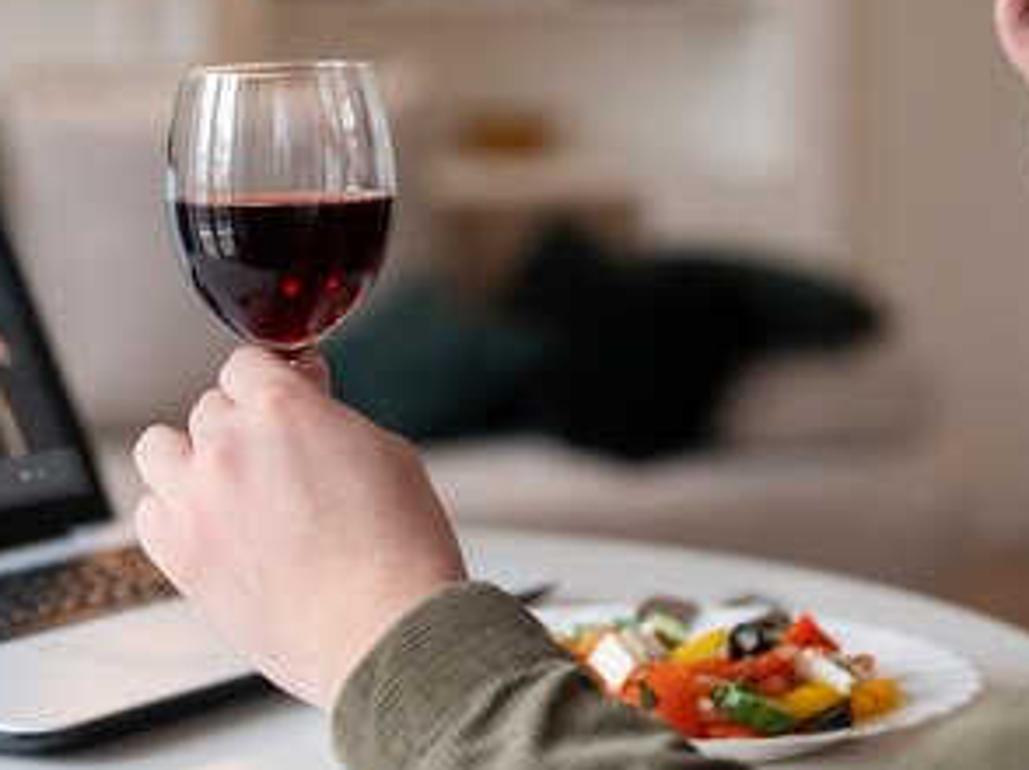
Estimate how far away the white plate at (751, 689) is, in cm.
131.3
